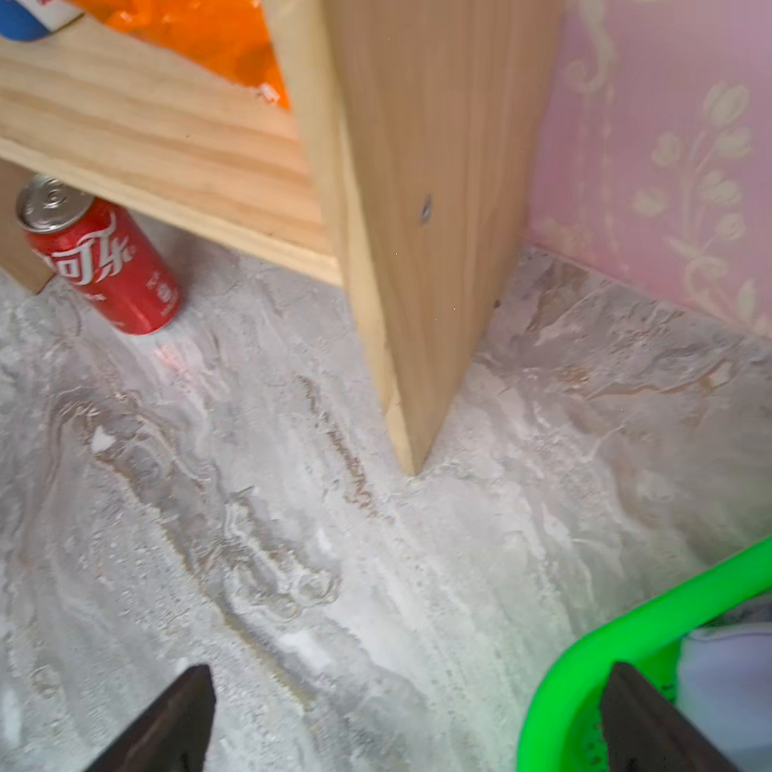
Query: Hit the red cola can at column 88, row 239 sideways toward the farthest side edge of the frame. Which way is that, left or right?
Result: Right
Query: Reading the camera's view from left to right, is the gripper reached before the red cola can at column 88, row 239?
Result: No
